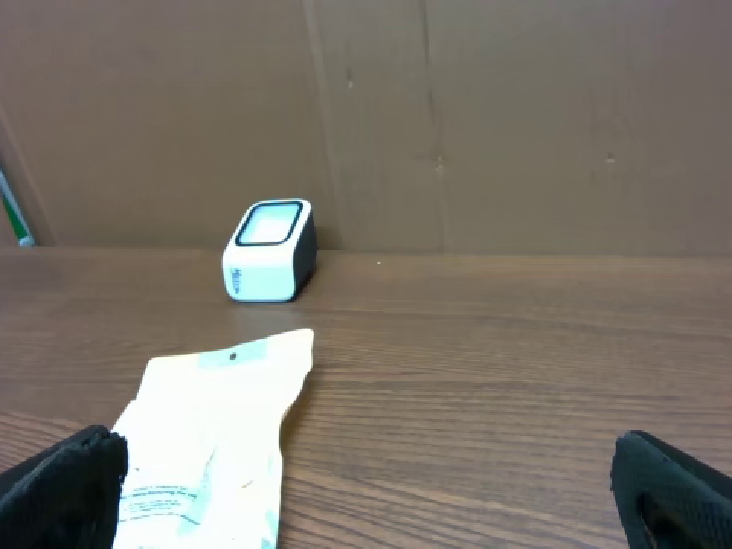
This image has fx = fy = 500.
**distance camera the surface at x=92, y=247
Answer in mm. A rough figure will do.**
879

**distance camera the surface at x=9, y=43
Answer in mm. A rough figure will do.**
805

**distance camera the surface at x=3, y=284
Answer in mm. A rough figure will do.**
773

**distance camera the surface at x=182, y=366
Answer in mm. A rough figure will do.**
447

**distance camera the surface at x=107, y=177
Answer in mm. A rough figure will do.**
849

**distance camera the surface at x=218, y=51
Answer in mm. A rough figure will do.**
656

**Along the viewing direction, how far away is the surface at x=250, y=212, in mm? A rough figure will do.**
630

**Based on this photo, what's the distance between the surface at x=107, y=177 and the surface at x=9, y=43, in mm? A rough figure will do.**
252

